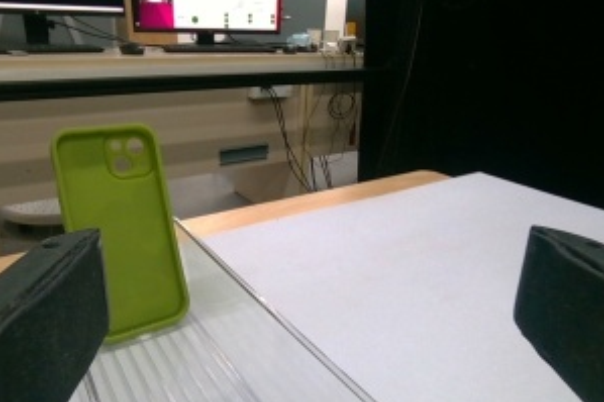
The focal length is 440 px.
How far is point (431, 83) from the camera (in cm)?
149.9
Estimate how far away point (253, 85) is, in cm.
125.2
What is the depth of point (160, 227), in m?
0.338
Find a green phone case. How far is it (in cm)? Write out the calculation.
Location: (106, 158)
Endpoints: (99, 127), (141, 333)
Size in pixels = sqrt((141 - 99)^2 + (333 - 127)^2) = 210 px
True size ≈ 15.5 cm
Distance from the camera = focal length * true size / size in pixels = 440 * 15.5 / 210 = 32.5 cm
